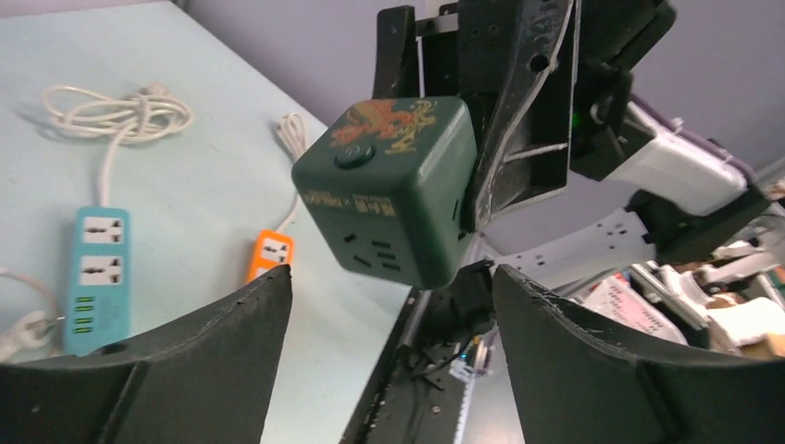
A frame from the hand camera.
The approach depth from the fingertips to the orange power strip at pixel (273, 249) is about 0.233 m.
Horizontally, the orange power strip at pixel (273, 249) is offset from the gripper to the left.
